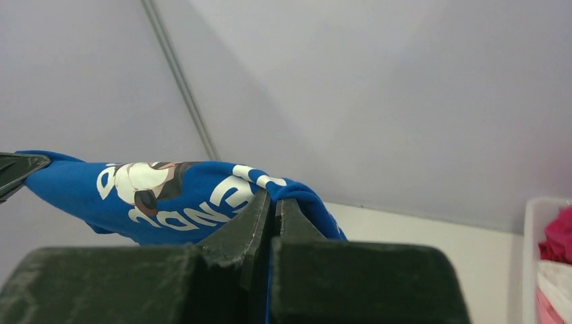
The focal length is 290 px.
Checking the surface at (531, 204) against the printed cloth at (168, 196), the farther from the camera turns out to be the surface at (531, 204).
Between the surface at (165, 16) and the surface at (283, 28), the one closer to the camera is the surface at (283, 28).
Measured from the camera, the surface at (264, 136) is ninety-four centimetres away.
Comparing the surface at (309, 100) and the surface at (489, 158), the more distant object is the surface at (309, 100).
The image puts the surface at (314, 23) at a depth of sixty-seven centimetres.
